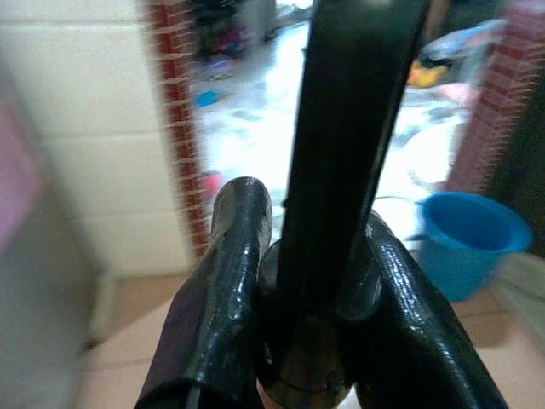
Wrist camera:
Prompt: Of point (180, 70) and point (491, 54), which has the smaller depth?
Response: point (180, 70)

Prompt: Please give distance of point (180, 70) from point (170, 20). Give it in cm. Leave out the unit.
Response: 9.5

Prompt: Tell me the distance from the viewpoint to point (529, 356). Give it in cm. Leave out the unit.
Response: 90.0

Prompt: As seen in the photo, which lies farther from the camera: point (170, 20) or point (126, 132)?
Response: point (126, 132)

Prompt: Can you tell if point (99, 136) is closer to the camera than point (112, 336)?
Response: yes

